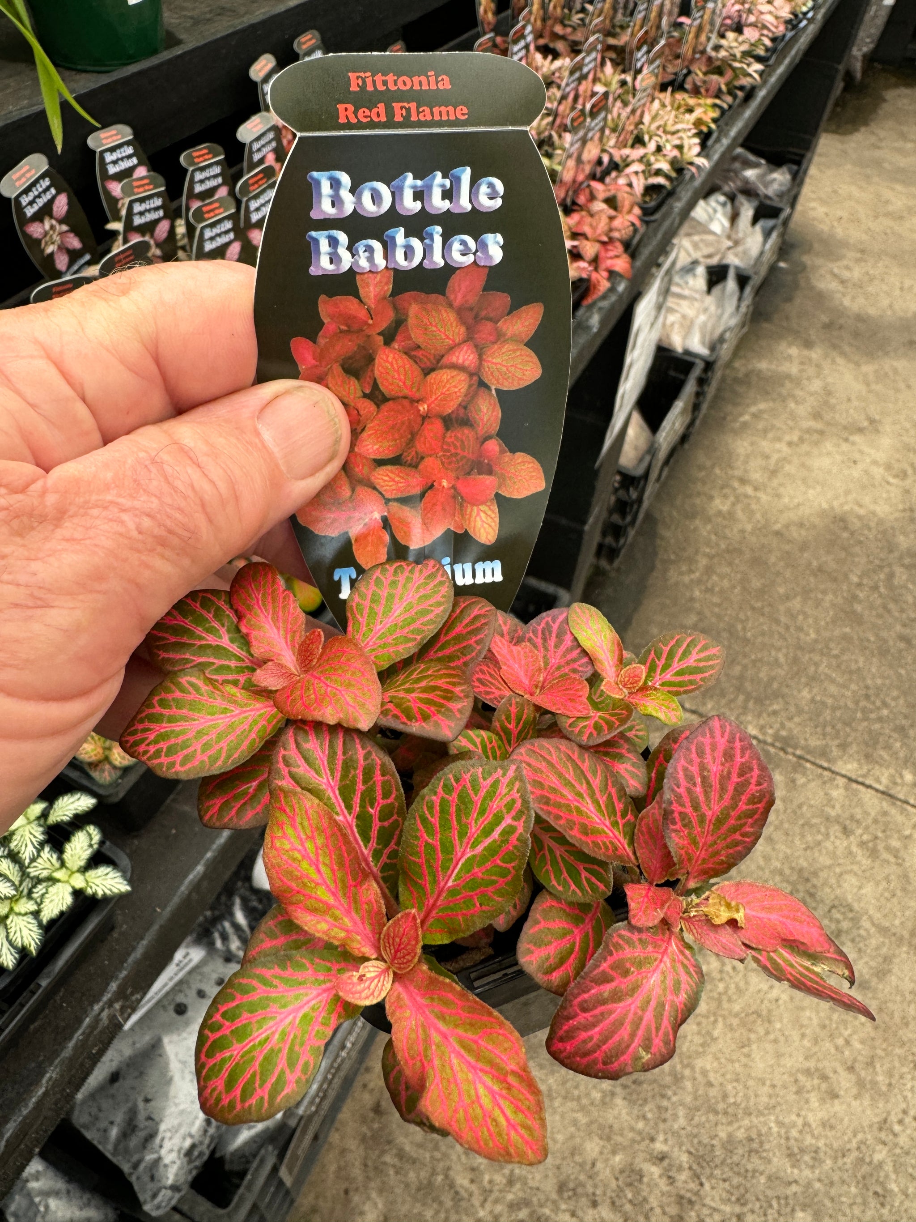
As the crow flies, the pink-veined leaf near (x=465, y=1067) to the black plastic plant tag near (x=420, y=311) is 0.146 metres.
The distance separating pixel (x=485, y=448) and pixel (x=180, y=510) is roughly 0.069 metres.
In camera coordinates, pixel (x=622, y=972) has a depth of 0.210 metres.
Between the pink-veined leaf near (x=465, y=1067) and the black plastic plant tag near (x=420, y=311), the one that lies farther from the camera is the black plastic plant tag.
